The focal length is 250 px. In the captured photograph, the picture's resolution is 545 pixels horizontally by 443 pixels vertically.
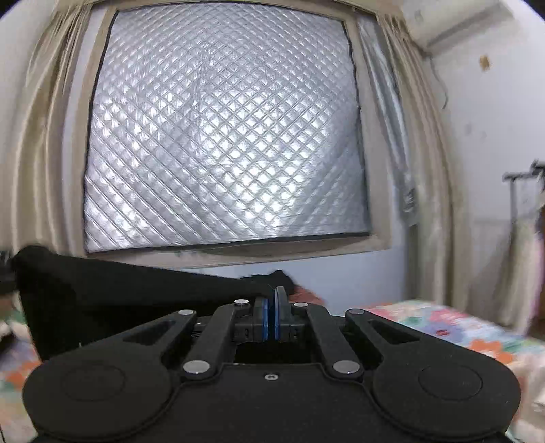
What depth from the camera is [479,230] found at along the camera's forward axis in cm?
108.3

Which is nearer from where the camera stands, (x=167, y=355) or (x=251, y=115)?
(x=167, y=355)

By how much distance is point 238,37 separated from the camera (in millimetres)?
1044

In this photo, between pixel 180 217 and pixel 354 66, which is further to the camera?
pixel 354 66

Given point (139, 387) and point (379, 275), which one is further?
point (379, 275)

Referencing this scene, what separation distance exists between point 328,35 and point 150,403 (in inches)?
67.83

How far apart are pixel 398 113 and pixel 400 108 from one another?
38 mm

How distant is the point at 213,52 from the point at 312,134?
2.194ft

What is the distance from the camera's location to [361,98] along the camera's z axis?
1.236m

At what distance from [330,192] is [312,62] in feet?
2.461

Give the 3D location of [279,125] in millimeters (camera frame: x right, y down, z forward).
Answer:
(39, -513, 1107)

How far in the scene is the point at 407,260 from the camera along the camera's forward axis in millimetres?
1383

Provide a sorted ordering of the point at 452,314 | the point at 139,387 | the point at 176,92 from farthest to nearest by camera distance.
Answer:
the point at 176,92 → the point at 452,314 → the point at 139,387

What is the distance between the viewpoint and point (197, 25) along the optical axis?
0.987 meters

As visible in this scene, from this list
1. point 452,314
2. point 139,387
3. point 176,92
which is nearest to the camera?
point 139,387

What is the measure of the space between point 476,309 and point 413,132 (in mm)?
1079

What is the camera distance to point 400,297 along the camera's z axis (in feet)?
4.557

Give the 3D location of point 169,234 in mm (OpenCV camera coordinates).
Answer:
(-445, -9, 1048)

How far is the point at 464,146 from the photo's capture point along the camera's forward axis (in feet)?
3.603

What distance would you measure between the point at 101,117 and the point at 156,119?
296 mm

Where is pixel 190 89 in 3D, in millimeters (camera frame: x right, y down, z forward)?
(-382, -695, 1016)

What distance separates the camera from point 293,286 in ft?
3.247

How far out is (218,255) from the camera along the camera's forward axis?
1109 millimetres
